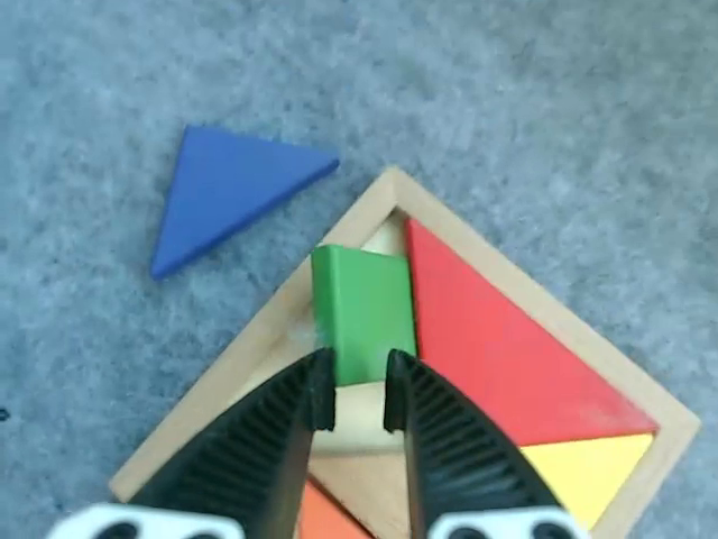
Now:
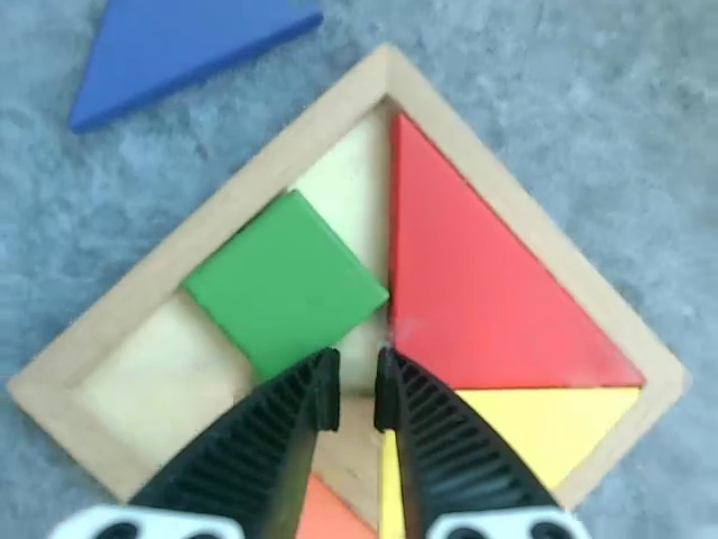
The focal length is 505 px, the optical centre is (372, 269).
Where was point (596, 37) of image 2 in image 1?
[566, 140]
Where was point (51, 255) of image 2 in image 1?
[139, 380]
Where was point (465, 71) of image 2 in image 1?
[459, 185]
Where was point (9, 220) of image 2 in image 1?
[104, 355]
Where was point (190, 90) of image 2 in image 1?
[240, 231]
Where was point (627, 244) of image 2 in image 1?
[623, 310]
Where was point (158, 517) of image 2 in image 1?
on the gripper
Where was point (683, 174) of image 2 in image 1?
[662, 243]
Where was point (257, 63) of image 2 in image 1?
[291, 203]
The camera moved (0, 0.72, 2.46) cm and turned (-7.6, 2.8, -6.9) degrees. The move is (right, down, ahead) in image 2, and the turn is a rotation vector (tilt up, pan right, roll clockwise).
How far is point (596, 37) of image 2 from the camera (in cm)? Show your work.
Match in image 1: (566, 140)
Lens distortion: small
Corrected for the turn = (566, 140) rotated by (7.6, -2.8, 6.9) degrees = (564, 93)
Disparity in y = 93 - 37 = 56 px
Pixels from centre = 93 - 269 = -176 px
Depth = (focal length * move down - pixels from centre * move ahead) / disparity = (505 * 0.72 - (-176) * 2.46) / 56 = (363.6 - (-432.96)) / 56 = 796.56 / 56 = 14.2 cm
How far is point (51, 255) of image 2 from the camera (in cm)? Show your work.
Match in image 1: (139, 380)
Lens distortion: small
Corrected for the turn = (139, 380) rotated by (7.6, -2.8, 6.9) degrees = (105, 283)
Disparity in x = 105 - 51 = 54 px
Pixels from centre = 105 - 372 = -267 px
Depth = (focal length * move right - pixels from centre * move ahead) / disparity = (505 * 0 - (-267) * 2.46) / 54 = (0 - (-656.82)) / 54 = 656.82 / 54 = 12.2 cm
